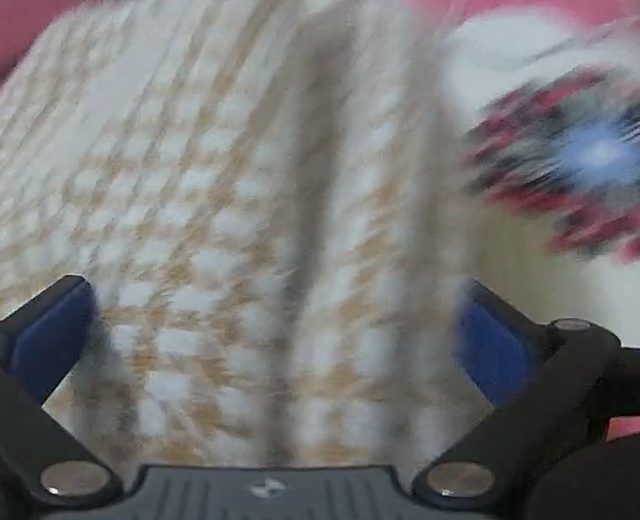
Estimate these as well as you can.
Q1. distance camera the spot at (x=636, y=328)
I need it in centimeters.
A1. 20.5cm

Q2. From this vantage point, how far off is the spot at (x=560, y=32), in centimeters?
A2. 31.4cm

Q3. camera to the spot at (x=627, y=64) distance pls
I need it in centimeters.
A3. 28.0cm

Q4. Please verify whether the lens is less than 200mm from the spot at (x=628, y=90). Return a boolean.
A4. False

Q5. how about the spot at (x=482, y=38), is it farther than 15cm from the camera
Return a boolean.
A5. True

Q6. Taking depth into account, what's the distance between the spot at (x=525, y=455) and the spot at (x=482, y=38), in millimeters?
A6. 307mm

